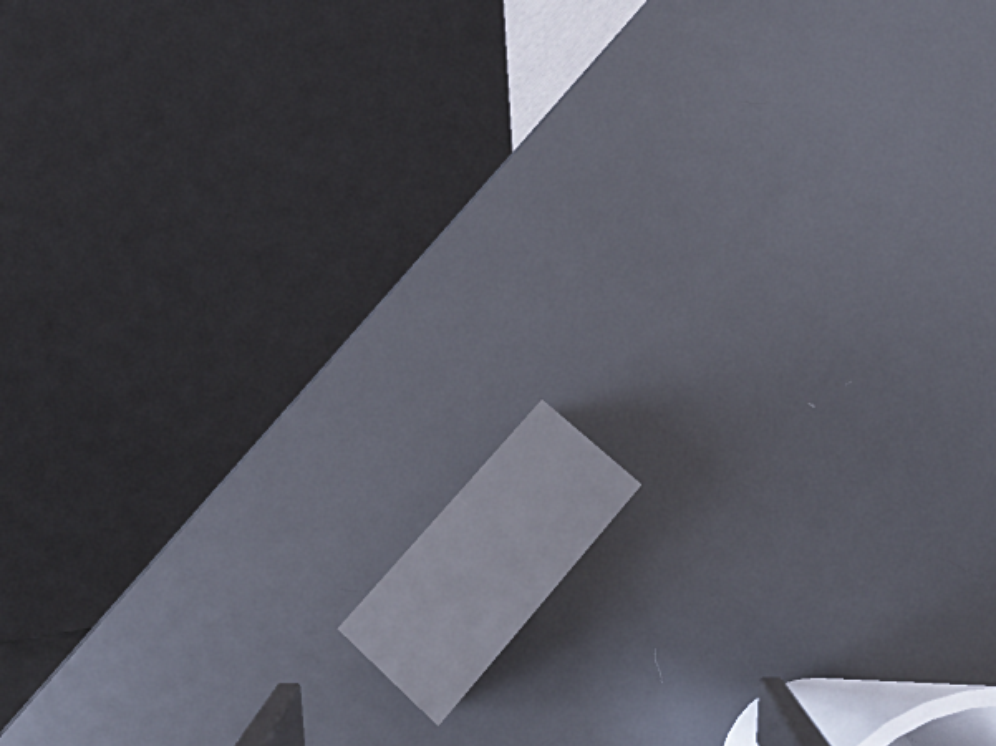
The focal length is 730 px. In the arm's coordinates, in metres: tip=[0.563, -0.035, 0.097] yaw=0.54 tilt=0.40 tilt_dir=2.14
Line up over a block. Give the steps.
Block: pixel (489, 561)
Going straight down, the gripper lands at: (533, 639)
Gap right in the image ≈ -0.013 m
Gap up in the image ≈ 0.024 m
Image right, in the arm's axes = (cos(yaw), sin(yaw)) = (cos(0.54), sin(0.54)) = (0.858, 0.514)
Image up, in the arm's axes = (-sin(yaw), cos(yaw)) = (-0.514, 0.858)
Move = gap right × image right + gap up × image up = -0.013 × (0.858, 0.514) + 0.024 × (-0.514, 0.858) = (-0.023, 0.014) m
Target = tip + move = (0.563, -0.035) + (-0.023, 0.014) = (0.540, -0.021) m
Distance to move = √((-0.023)² + 0.014²) = 0.027 m
Lined up to begin with (within 0.02 m)? 0.027 ≥ 0.02, so no
